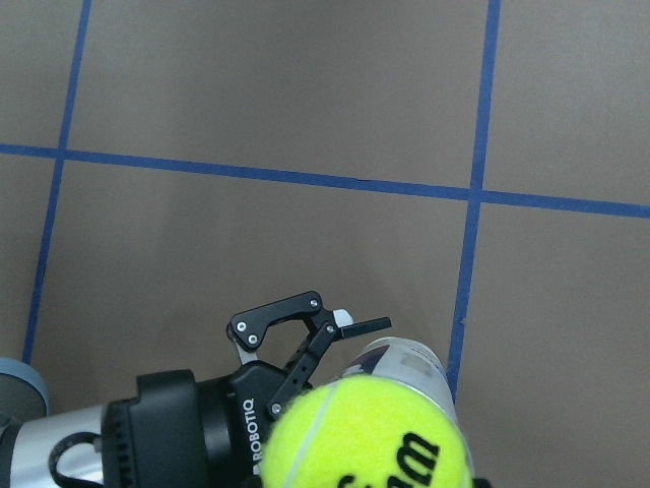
Operator: distance from camera to the ball at (366, 440)? (in millimetres)
If it isn't there, say "none".
Robot: 141 mm.
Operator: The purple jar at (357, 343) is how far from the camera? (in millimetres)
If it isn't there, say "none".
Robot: none
